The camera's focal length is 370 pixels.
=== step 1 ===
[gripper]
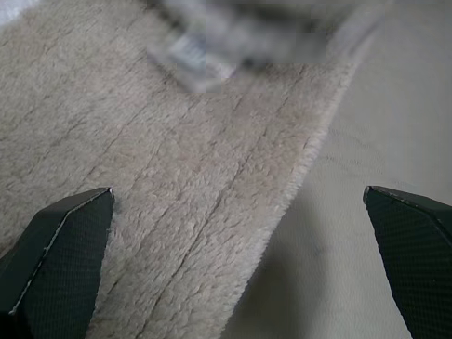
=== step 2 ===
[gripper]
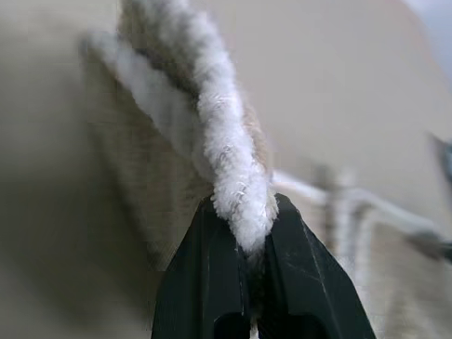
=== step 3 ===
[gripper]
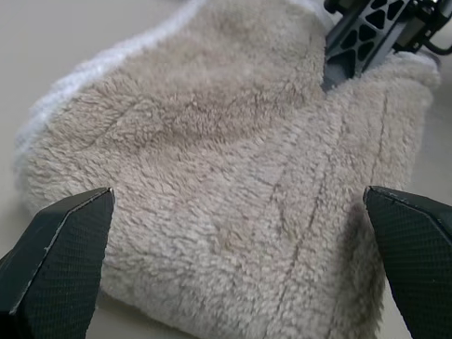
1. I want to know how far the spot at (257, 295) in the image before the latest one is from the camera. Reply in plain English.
The depth of the spot at (257, 295) in the image before the latest one is 7.1 cm.
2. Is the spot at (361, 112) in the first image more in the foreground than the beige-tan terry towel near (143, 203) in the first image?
no
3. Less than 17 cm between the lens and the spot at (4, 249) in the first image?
yes
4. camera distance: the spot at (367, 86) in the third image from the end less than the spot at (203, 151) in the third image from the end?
no
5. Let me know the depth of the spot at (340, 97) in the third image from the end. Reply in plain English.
The spot at (340, 97) in the third image from the end sits 14.4 cm from the camera.
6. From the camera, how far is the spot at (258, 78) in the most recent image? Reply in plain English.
The range from the camera to the spot at (258, 78) in the most recent image is 14.0 cm.
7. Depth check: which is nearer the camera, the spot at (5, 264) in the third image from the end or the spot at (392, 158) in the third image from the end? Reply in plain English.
Of the spot at (5, 264) in the third image from the end and the spot at (392, 158) in the third image from the end, the lower depth value goes to the spot at (5, 264) in the third image from the end.
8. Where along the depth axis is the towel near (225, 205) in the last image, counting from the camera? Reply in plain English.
The towel near (225, 205) in the last image lies at roughly 10.5 cm from the camera.
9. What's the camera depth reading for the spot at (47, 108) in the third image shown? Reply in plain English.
The depth of the spot at (47, 108) in the third image shown is 11.0 cm.
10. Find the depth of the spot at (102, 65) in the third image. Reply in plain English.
The spot at (102, 65) in the third image lies at roughly 12.0 cm from the camera.
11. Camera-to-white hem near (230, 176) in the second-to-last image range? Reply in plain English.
From where the picture was taken, the white hem near (230, 176) in the second-to-last image is about 7.1 cm away.
